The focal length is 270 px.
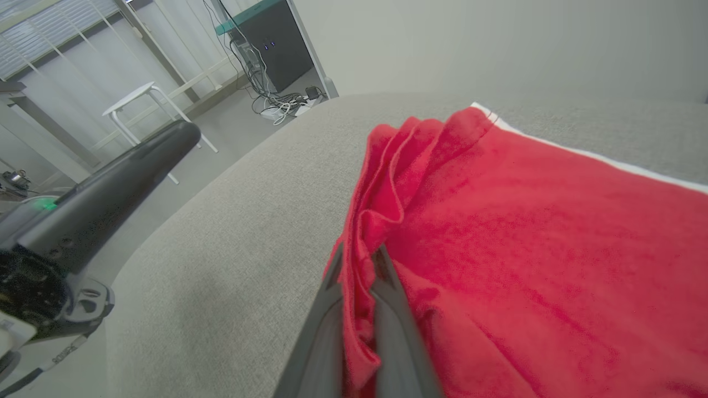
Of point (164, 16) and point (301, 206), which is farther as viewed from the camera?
point (164, 16)

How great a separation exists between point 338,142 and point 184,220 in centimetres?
23.3

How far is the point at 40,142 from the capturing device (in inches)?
79.37

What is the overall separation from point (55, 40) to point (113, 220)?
3126mm

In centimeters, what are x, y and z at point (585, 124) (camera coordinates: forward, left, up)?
(22.4, -18.8, 6.1)

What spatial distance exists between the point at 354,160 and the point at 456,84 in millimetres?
533

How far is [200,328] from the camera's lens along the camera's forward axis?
8.35 inches

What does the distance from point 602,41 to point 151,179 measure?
25.46 inches

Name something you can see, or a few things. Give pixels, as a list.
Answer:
- white stool (134, 95)

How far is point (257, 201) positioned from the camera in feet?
1.04

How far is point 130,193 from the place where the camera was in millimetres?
113

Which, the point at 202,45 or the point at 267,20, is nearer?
the point at 267,20

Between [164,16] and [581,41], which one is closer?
[581,41]

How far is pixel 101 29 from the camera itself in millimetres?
2263

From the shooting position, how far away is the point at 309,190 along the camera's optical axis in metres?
0.29

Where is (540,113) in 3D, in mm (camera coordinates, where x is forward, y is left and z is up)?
(258, -171, 79)

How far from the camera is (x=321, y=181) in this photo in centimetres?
29.2

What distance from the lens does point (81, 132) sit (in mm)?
2266
